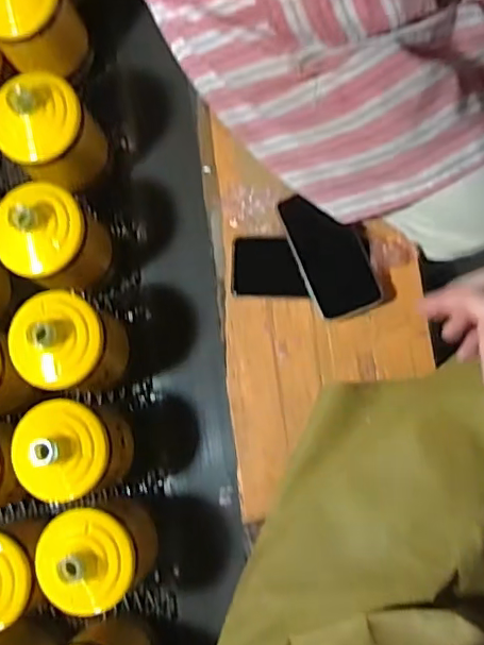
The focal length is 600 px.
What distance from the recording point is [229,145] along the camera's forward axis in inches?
30.12

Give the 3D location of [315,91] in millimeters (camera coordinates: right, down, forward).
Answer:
(74, -232, 618)

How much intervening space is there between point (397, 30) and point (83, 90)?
0.412 m

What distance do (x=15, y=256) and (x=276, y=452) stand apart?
0.365 metres

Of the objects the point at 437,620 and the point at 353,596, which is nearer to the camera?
the point at 437,620

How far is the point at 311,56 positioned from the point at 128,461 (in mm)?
457

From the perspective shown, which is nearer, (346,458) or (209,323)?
(346,458)

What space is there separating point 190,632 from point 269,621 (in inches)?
7.10

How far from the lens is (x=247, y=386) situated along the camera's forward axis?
27.93 inches

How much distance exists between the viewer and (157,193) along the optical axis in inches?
30.38

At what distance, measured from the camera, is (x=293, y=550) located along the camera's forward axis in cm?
57.7

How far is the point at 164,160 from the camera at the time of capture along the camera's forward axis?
2.555ft

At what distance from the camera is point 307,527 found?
23.19 inches

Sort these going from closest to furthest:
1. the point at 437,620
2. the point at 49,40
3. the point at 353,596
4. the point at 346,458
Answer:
the point at 437,620
the point at 353,596
the point at 346,458
the point at 49,40

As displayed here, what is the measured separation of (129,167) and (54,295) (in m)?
0.244

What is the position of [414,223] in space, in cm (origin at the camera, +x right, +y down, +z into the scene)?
(19.8, -11.3, 69.5)

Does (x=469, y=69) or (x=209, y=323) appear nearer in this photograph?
(x=469, y=69)

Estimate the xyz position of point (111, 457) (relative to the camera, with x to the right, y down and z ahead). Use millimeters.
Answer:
(-133, 138, 598)

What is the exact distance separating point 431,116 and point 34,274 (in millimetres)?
447

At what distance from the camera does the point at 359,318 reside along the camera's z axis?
0.710 m

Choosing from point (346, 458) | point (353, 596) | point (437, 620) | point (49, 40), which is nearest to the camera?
point (437, 620)

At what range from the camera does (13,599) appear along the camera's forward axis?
565mm

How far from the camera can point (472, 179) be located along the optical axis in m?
0.648
